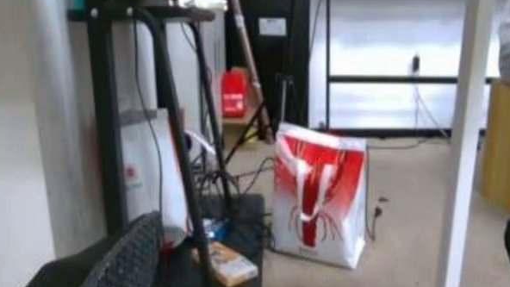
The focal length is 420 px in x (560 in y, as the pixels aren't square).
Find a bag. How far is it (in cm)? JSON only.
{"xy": [319, 202], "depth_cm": 129.8}
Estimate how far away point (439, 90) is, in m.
2.89
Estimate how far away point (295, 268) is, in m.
1.33
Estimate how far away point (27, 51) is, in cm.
77.6
